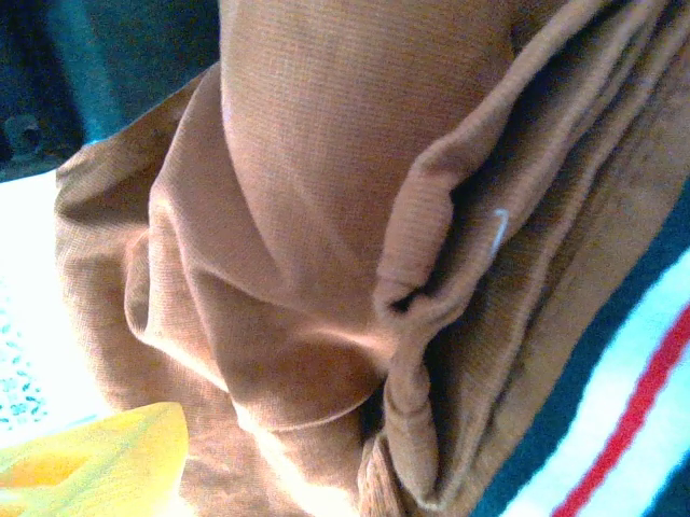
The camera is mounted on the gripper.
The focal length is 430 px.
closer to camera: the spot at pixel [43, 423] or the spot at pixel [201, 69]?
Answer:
spot at pixel [201, 69]
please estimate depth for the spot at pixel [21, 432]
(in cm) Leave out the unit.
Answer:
64.6
